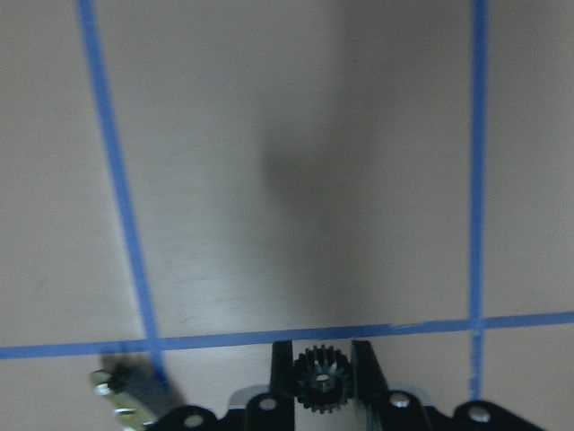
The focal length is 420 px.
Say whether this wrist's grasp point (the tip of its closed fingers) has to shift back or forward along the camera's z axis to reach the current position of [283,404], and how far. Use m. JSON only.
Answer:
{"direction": "back", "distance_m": 0.048}

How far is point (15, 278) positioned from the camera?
28.9cm

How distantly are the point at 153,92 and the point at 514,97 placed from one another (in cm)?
23.5

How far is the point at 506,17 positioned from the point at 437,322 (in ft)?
0.700

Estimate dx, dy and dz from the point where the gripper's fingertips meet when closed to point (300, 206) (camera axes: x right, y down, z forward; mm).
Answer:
(-5, -65, 126)

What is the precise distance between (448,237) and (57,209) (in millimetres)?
270

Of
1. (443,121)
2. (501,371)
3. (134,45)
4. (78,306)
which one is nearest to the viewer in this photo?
(134,45)

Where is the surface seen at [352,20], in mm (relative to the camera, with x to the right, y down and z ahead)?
(39, -122, 258)

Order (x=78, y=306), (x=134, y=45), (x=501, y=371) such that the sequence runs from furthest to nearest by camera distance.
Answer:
(x=501, y=371) → (x=78, y=306) → (x=134, y=45)

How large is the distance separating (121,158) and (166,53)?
73 mm

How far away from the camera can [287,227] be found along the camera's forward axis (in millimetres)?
289

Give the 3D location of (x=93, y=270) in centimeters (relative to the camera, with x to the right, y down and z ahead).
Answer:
(-13.7, 3.7, 29.1)

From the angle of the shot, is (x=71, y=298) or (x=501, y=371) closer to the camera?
(x=71, y=298)

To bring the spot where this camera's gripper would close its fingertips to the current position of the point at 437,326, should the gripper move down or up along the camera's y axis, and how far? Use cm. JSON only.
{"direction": "down", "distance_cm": 2.5}

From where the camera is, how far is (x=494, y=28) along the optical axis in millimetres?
264

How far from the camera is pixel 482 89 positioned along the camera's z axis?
0.273 m

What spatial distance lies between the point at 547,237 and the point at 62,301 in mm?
351

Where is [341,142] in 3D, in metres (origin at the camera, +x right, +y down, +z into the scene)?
(0.034, -0.050, 0.276)

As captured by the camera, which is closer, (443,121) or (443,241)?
(443,121)

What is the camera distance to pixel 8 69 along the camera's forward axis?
0.838 feet

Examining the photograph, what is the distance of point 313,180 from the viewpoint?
0.925ft

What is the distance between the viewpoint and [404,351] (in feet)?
1.040

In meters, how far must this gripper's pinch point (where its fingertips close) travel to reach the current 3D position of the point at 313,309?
0.145

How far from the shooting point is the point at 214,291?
11.74 inches

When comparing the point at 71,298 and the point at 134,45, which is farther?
the point at 71,298

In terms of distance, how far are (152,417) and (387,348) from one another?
0.581 ft

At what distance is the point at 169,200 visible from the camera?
281 millimetres
